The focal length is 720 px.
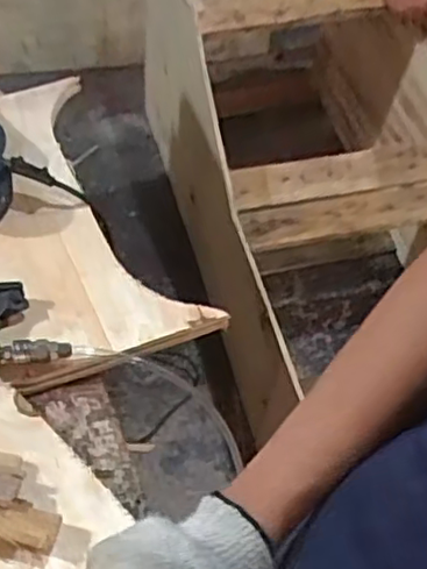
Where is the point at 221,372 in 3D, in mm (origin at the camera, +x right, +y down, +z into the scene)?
(16, 195, 1571)

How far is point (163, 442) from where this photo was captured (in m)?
1.487

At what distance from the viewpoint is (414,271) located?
18.88 inches

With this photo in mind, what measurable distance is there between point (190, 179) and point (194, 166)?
1.30 inches

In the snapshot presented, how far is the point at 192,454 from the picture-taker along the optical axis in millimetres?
1487

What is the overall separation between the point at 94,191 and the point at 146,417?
0.684m

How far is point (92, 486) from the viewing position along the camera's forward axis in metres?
0.627

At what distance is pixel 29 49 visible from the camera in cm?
214.9

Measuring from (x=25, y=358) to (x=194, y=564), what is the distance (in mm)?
351

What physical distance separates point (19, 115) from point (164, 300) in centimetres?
32.9

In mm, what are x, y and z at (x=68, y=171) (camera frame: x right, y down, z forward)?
(-173, -127, 873)

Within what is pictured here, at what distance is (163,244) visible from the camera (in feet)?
5.974

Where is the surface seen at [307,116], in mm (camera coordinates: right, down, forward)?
(234, -416, 2055)

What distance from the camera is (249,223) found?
1437mm

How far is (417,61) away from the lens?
5.342 feet

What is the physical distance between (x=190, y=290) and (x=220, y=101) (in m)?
0.555

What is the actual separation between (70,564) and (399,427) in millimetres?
303

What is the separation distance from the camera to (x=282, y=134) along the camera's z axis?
2018mm
